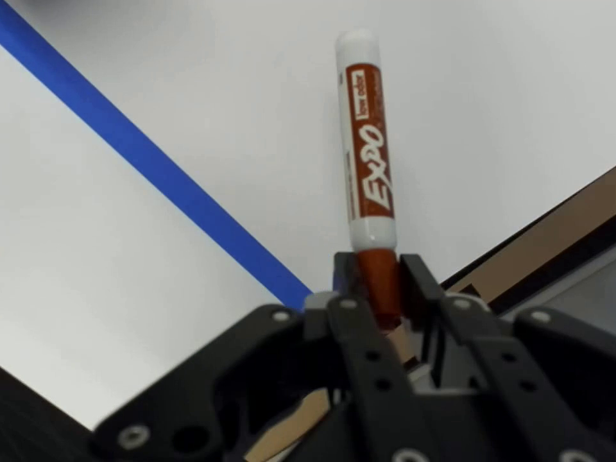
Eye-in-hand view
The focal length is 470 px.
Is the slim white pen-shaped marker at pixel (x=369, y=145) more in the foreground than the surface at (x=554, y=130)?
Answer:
yes
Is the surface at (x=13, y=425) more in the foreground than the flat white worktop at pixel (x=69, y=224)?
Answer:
no
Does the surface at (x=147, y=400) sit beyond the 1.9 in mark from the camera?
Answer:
yes
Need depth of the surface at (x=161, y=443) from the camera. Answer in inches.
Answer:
3.2 in
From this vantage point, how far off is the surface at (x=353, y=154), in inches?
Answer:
6.8 in
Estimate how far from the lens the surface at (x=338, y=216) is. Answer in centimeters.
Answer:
31.8 cm
